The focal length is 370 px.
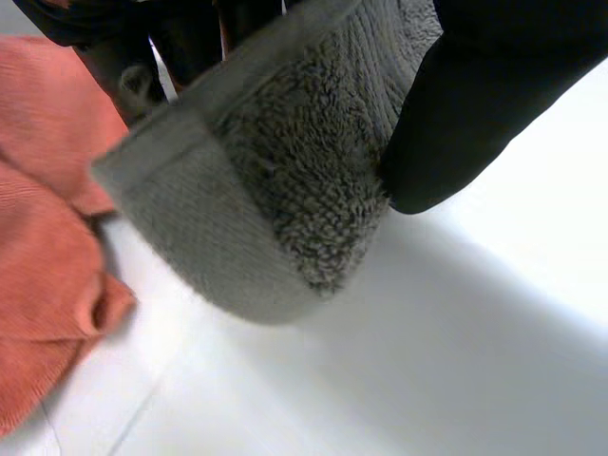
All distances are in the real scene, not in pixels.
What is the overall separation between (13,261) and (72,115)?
108 millimetres

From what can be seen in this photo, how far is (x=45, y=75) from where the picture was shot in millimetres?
257

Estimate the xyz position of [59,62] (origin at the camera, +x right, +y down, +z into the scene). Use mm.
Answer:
(-175, -120, 263)

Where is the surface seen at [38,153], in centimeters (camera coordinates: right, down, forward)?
(-18.5, -5.4, 25.6)

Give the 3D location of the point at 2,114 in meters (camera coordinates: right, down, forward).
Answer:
(-0.199, -0.077, 0.243)

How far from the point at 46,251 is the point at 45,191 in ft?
0.138

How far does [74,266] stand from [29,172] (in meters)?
0.072

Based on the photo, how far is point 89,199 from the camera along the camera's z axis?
0.916ft

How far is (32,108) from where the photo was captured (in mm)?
252

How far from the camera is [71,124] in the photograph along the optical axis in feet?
0.864

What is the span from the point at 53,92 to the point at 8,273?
12.7 centimetres

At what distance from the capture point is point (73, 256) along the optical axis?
0.872ft

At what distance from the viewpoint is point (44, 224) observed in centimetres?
25.8

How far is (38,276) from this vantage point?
250mm

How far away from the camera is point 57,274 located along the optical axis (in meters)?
0.256

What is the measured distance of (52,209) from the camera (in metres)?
0.261
